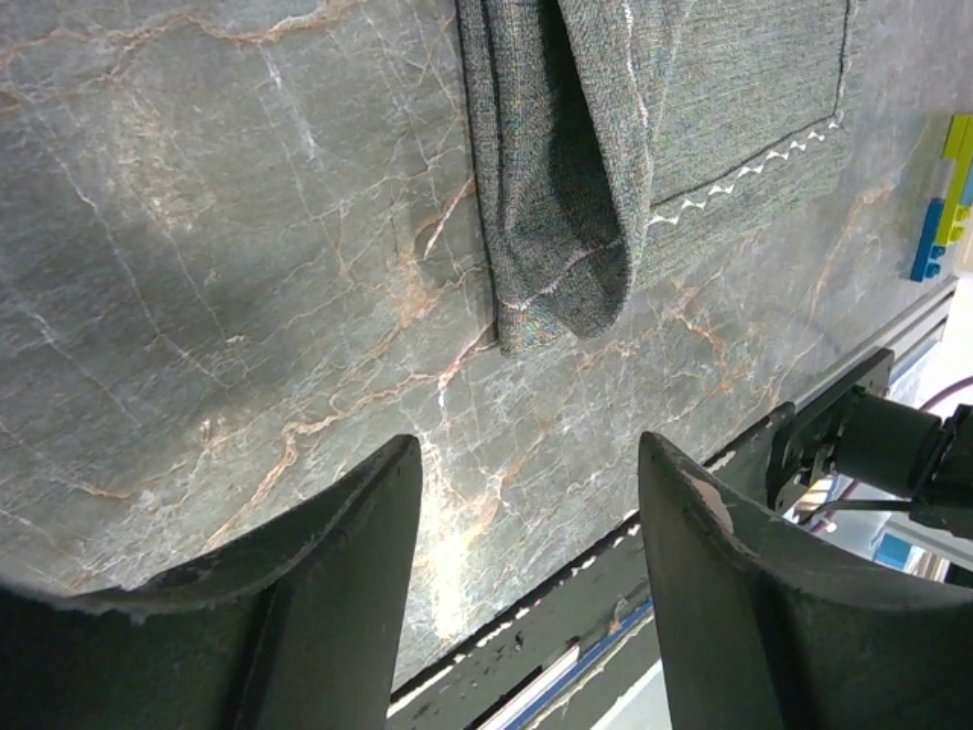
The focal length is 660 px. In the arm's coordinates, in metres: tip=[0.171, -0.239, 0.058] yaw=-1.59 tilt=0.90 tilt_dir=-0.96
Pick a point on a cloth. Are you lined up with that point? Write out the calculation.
Cloth: pixel (678, 105)
Going straight down, the gripper lands at: (394, 384)
Offset right in the image ≈ 0.120 m
Offset up in the image ≈ 0.069 m
Image right, in the arm's axes = (cos(yaw), sin(yaw)) = (cos(-1.59), sin(-1.59)) = (-0.019, -1.000)
Image up, in the arm's axes = (-sin(yaw), cos(yaw)) = (1.000, -0.019)
Move = offset right × image right + offset up × image up = 0.120 × (-0.019, -1.000) + 0.069 × (1.000, -0.019) = (0.067, -0.121) m
Target = tip + move = (0.171, -0.239) + (0.067, -0.121) = (0.238, -0.360) m
Length of the move = √(0.067² + (-0.121)²) = 0.138 m
Lined up (within 0.02 m)? 0.138 ≥ 0.02, so no
